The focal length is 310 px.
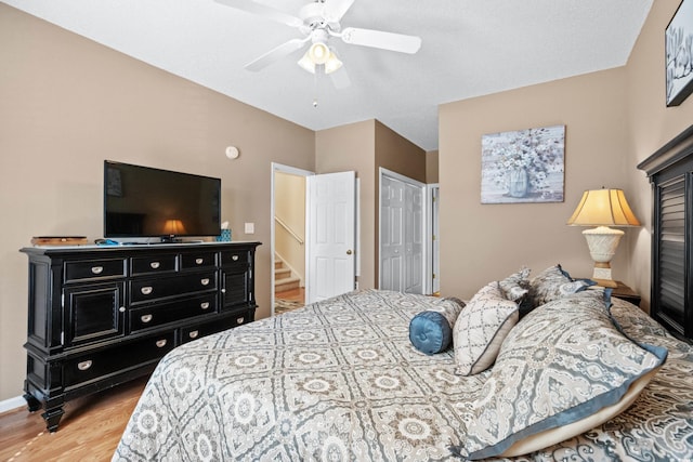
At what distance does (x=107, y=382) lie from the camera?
6.91 ft

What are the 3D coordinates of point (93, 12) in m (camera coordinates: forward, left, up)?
(2.17, 1.76, 1.53)

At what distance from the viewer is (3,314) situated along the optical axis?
2.10 metres

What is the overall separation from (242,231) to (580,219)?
328 centimetres

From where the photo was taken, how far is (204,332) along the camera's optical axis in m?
2.69

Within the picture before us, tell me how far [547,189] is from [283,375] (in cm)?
315

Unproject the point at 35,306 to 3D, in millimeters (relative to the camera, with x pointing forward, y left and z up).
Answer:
(2043, 2044, -498)

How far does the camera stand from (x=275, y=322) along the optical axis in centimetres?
176

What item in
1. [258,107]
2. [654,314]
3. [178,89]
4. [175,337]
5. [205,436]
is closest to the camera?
[205,436]

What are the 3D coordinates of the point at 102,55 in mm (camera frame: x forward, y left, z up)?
(2537, 1991, 1431)

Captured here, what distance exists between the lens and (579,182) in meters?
3.02

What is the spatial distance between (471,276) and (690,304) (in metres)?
2.13

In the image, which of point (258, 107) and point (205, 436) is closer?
point (205, 436)

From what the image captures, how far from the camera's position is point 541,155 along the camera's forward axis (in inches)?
124

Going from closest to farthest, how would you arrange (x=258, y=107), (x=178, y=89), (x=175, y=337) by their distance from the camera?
(x=175, y=337) < (x=178, y=89) < (x=258, y=107)

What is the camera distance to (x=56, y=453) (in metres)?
1.71

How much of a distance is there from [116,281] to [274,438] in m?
1.86

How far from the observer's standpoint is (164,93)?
2943 mm

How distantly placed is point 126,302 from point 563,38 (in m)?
3.84

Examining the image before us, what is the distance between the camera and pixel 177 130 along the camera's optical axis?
3.05 m

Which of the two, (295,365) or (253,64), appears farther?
(253,64)

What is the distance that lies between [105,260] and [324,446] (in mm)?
2033

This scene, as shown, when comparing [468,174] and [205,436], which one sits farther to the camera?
[468,174]
